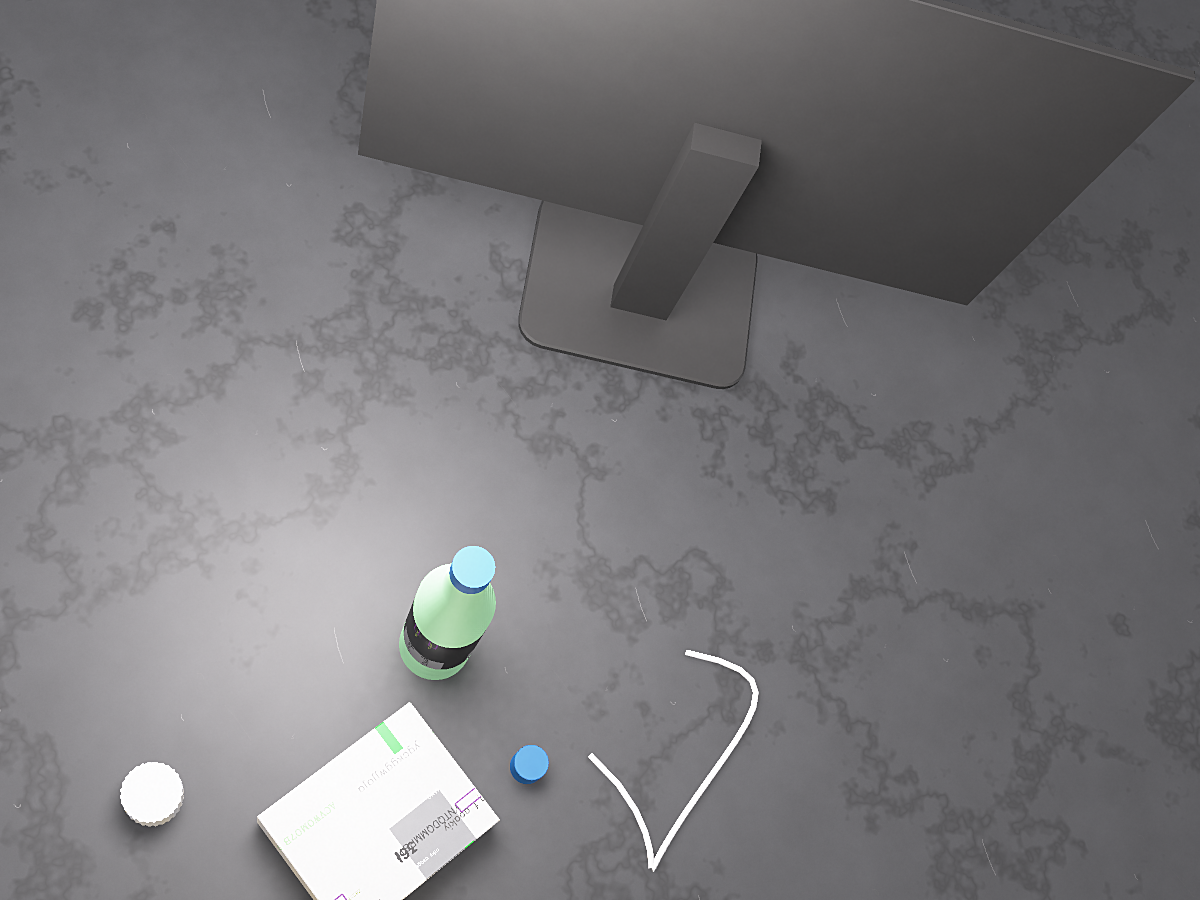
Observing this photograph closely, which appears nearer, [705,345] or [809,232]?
[809,232]

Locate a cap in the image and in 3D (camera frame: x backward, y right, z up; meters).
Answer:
(152,794), at (-1.077, -0.339, -0.261)

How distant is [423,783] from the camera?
1113 millimetres

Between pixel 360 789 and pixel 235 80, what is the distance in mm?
678

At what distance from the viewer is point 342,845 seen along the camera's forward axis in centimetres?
108.3

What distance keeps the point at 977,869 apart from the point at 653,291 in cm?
58.2

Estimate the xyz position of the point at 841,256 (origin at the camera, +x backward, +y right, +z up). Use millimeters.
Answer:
(-1247, 212, 170)

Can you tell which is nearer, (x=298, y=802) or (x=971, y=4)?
(x=298, y=802)

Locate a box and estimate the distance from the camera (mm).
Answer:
(378,815), 1097 mm

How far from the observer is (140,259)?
125.7cm

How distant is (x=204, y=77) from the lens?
1338mm

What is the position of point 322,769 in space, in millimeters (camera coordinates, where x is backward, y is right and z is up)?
(-1100, -215, -247)

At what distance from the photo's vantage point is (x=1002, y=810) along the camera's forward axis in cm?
125.2

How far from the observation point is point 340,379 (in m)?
1.26

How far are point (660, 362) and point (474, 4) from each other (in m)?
0.42

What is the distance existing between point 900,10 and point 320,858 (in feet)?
2.44

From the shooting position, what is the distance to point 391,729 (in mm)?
1122

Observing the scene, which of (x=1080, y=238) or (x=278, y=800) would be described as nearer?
(x=278, y=800)

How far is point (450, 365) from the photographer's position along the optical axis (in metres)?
1.29
